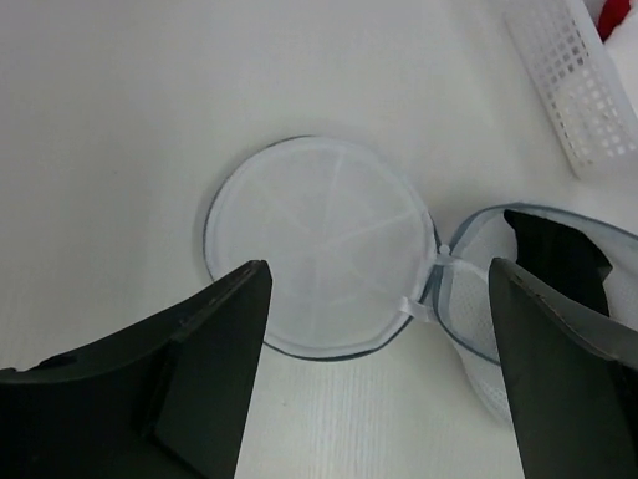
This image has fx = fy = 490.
The lateral offset of the round lid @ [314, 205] from the gripper fingertips is 0.047 meters left.
Depth-wise, along the approach, the round lid lies in front of the fingers by 0.151 meters.
